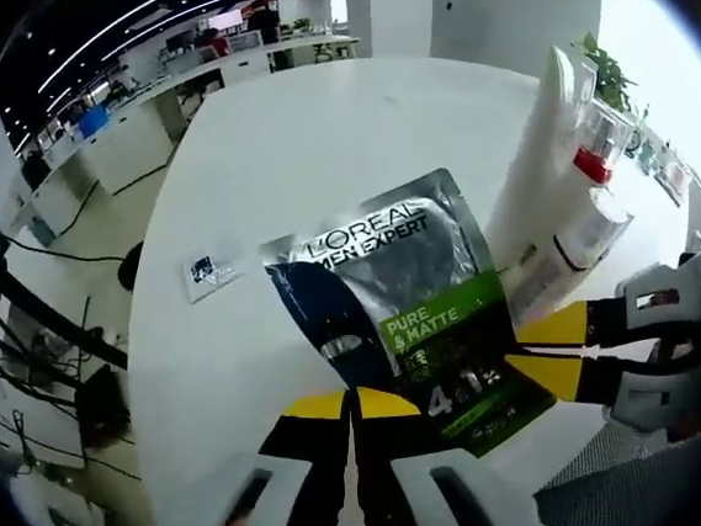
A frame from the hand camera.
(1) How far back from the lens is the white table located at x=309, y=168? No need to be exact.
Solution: 31 cm
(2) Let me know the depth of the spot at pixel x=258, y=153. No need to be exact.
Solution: 35 cm
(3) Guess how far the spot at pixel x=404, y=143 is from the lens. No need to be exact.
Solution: 33 cm
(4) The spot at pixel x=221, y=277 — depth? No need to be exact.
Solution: 22 cm
